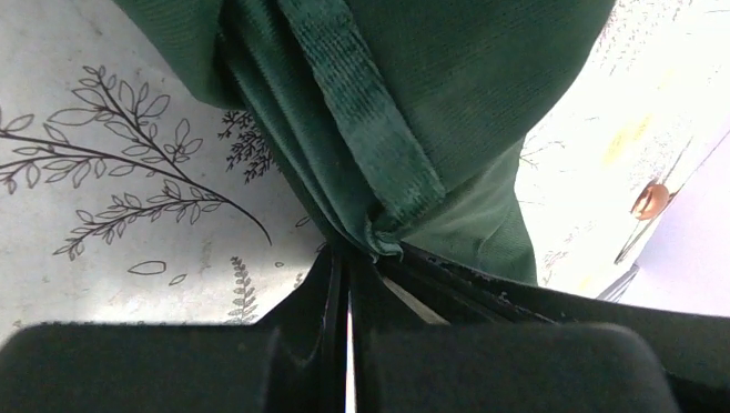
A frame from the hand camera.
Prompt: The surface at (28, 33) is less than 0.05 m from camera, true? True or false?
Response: False

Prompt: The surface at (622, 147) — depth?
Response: 32.8 cm

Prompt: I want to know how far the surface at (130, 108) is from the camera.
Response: 8.4 cm

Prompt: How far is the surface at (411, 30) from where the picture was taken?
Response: 9.1 cm

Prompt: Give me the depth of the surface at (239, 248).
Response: 12.3 cm

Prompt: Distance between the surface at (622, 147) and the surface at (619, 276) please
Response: 37.9 cm

